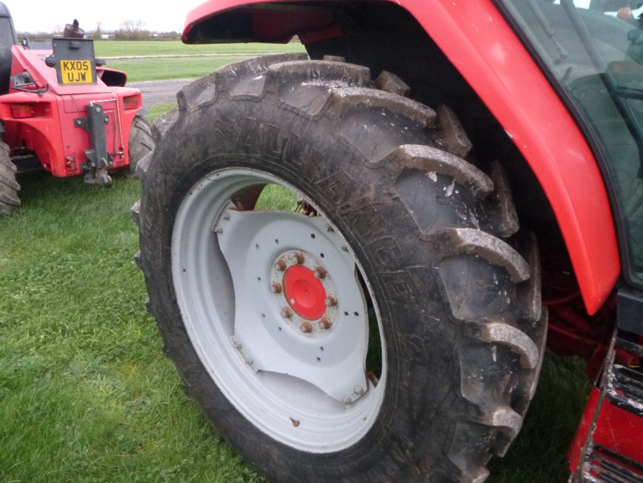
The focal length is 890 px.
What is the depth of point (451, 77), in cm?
273.3
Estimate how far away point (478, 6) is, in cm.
258.6
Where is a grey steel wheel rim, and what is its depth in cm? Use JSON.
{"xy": [257, 322], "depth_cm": 294.6}
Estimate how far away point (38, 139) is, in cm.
393.3
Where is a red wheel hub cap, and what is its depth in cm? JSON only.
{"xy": [305, 292], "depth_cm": 286.6}
